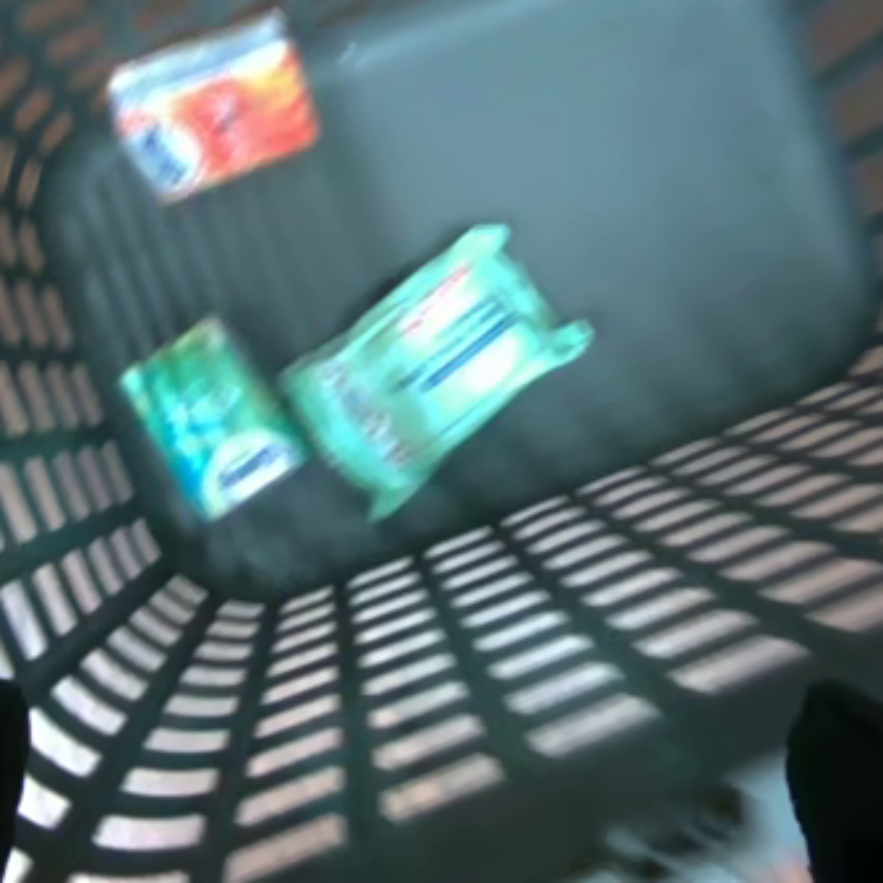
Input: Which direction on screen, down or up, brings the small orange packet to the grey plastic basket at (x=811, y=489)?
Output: down
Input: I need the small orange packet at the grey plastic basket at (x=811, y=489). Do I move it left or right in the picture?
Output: right
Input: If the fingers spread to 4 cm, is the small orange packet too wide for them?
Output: yes
